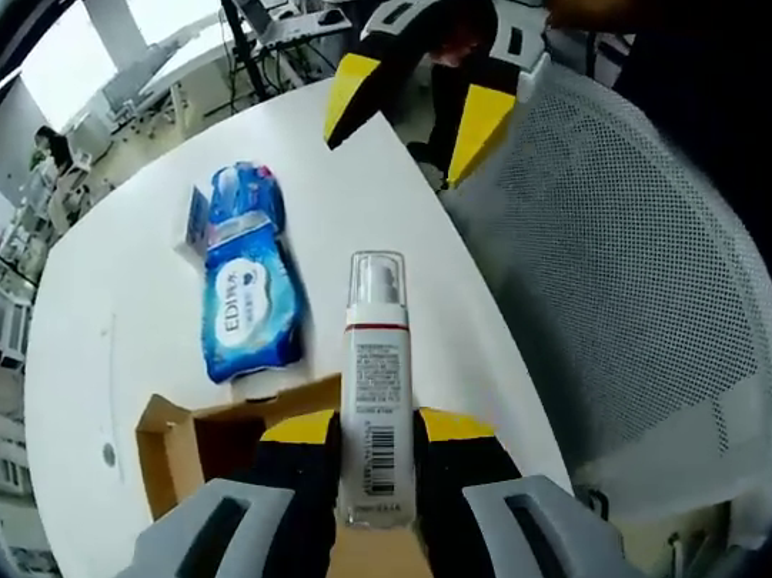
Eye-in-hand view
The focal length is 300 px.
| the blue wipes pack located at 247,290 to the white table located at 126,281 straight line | 0.326 meters. |
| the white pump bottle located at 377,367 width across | 0.026 meters. |
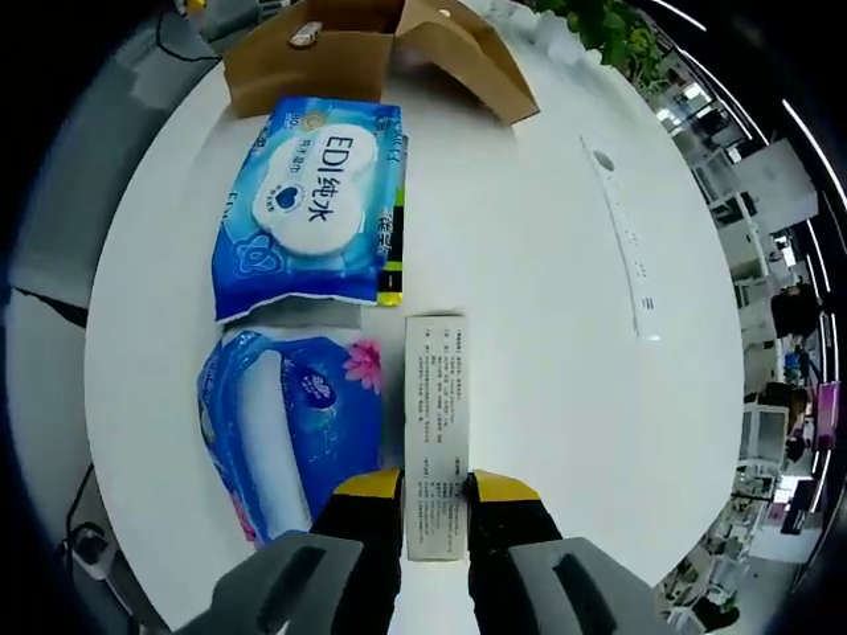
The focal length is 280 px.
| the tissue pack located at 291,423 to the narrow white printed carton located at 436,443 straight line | 0.061 meters. |
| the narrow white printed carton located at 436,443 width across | 0.027 meters. |
